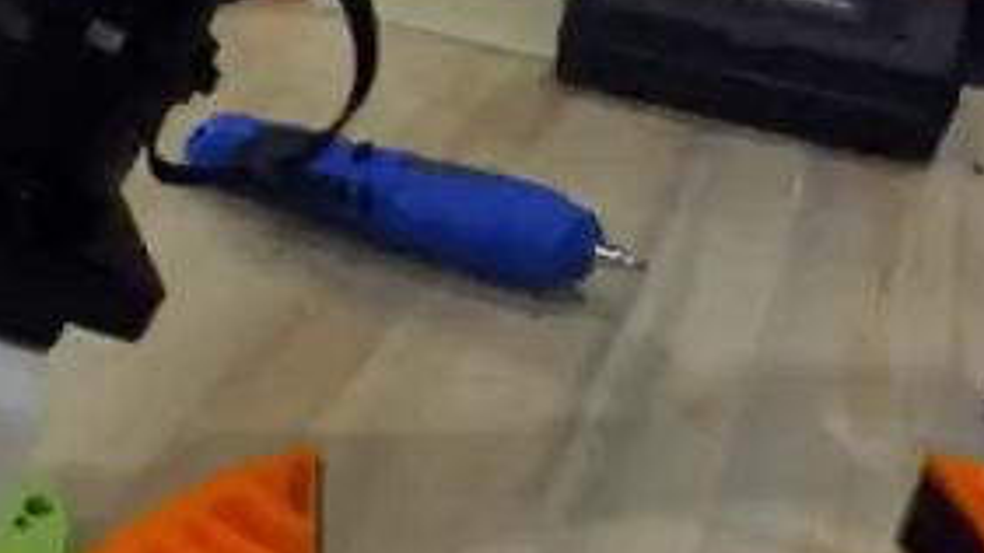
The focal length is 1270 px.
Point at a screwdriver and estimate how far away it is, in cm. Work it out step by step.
Pixel: (495, 225)
Opposite edges: (195, 132), (629, 269)
Apparent span = √((629 − 195)² + (269 − 132)²) = 455 px
True span ≈ 22.5 cm
Depth = focal length × true span / apparent span = 1270 × 22.5 / 455 = 62.8 cm
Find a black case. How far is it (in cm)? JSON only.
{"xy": [730, 26], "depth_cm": 76.5}
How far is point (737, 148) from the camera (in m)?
0.75
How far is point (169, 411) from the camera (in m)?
0.49
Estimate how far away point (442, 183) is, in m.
0.59
